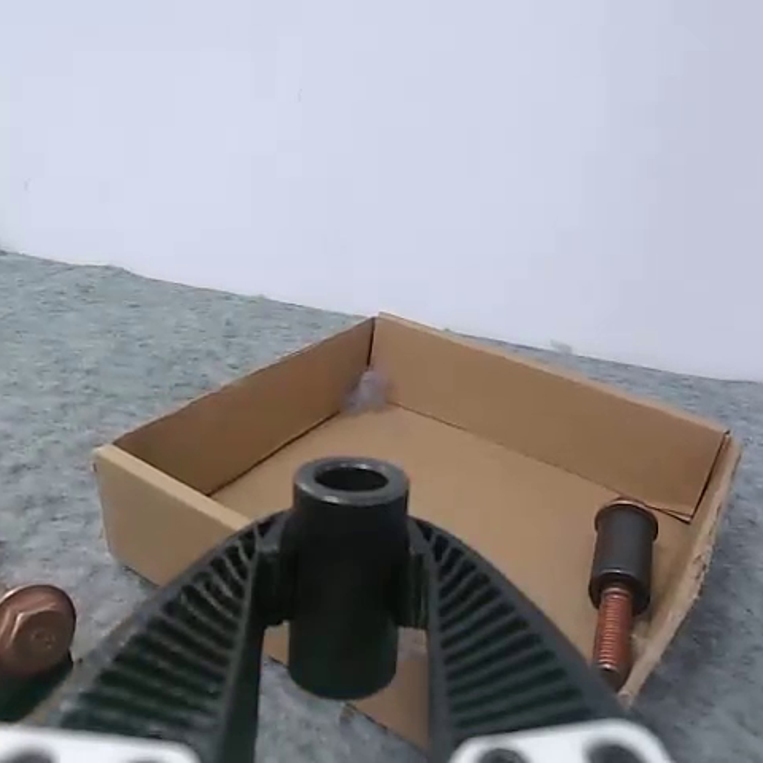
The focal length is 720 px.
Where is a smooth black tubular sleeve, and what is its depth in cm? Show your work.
Location: (348, 590)
Edges: (295, 575), (404, 580)
Apparent span = √((404 - 295)² + (580 - 575)²) = 109 px
Actual span ≈ 1.8 cm
Depth = focal length × actual span / apparent span = 720 × 1.8 / 109 = 11.9 cm
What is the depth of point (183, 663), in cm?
8.9
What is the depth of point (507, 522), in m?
0.259
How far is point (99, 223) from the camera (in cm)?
48.7
